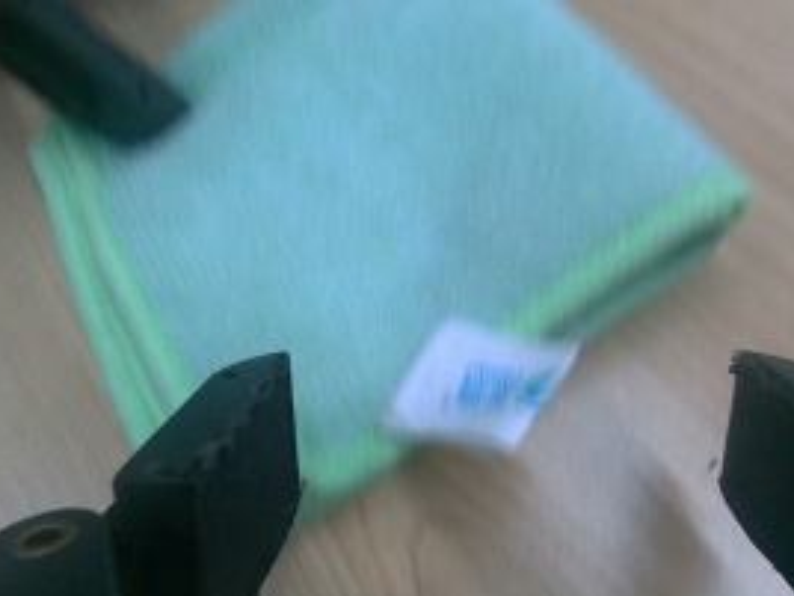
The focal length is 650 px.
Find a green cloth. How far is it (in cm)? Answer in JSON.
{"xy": [428, 167], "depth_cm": 14.8}
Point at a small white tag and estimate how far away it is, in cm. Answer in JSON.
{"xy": [484, 378], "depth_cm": 12.4}
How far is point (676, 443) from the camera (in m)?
0.13
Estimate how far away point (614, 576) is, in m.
0.12
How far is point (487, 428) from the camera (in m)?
0.12
